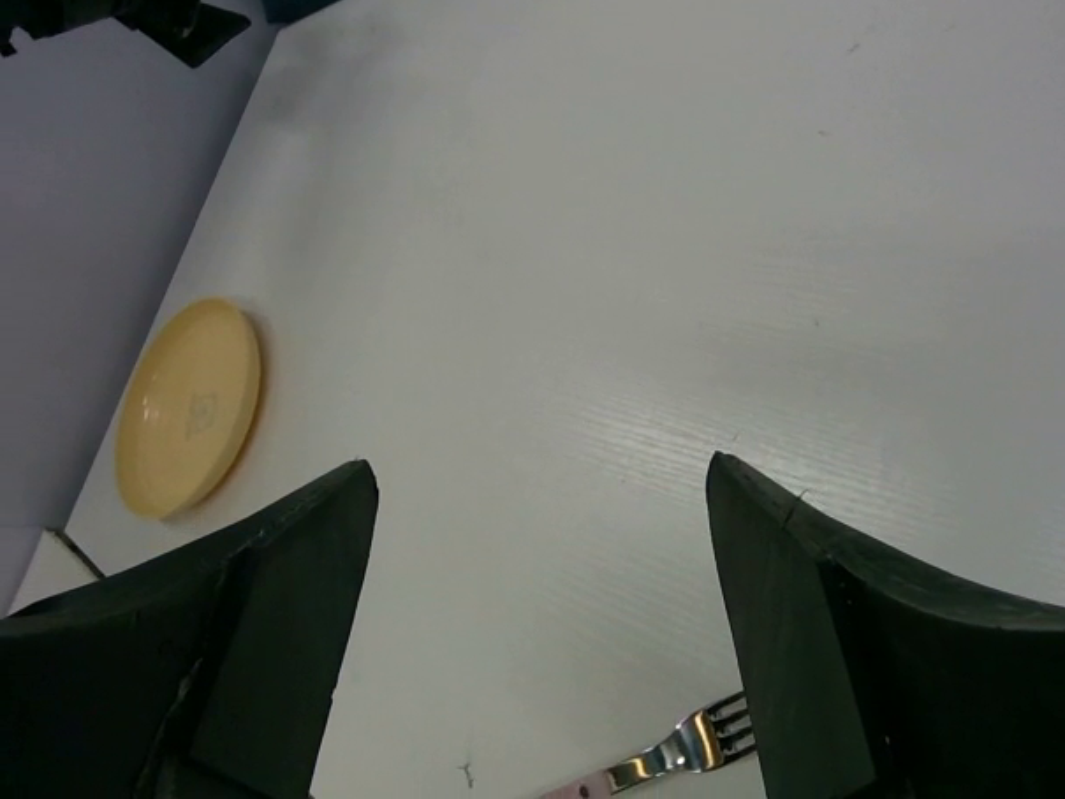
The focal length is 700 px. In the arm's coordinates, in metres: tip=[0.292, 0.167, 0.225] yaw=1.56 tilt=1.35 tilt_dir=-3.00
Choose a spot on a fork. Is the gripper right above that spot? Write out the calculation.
Fork: pixel (712, 738)
Spot straight below the gripper: (804, 583)
Gap right in the image: about -0.048 m
Gap up in the image: about -0.062 m
Image right, in the arm's axes = (cos(yaw), sin(yaw)) = (cos(1.56), sin(1.56)) = (0.011, 1.000)
Image up, in the arm's axes = (-sin(yaw), cos(yaw)) = (-1.000, 0.011)
Move = gap right * image right + gap up * image up = -0.048 * (0.011, 1.000) + (-0.062) * (-1.000, 0.011) = (0.061, -0.049) m
New position = tip + move = (0.292, 0.167) + (0.061, -0.049) = (0.353, 0.118) m
Length of the move = sqrt(0.061^2 + (-0.049)^2) = 0.078 m
Lined up (within 0.02 m)? 0.078 >= 0.02, so no
